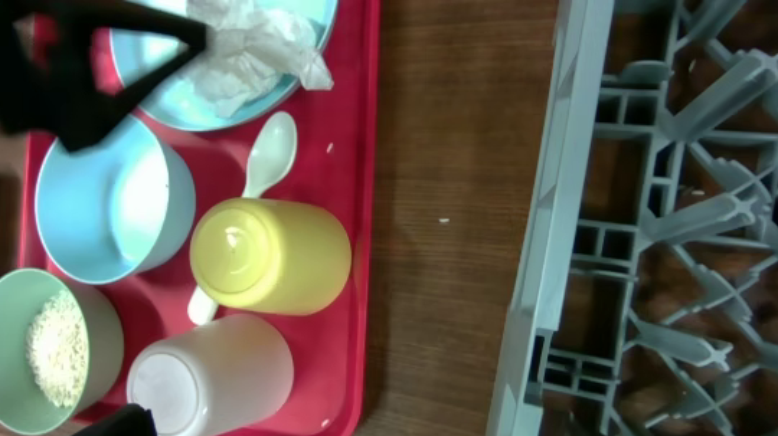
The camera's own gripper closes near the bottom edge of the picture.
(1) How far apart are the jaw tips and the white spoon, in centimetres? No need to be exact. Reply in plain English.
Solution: I estimate 24 centimetres.
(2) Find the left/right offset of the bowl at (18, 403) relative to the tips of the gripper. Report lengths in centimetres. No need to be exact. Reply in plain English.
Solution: My estimate is 25 centimetres left.
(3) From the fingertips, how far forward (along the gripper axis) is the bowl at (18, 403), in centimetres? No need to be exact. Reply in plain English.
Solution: 20 centimetres.
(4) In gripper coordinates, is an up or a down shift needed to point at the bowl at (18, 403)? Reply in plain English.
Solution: The gripper should go down.
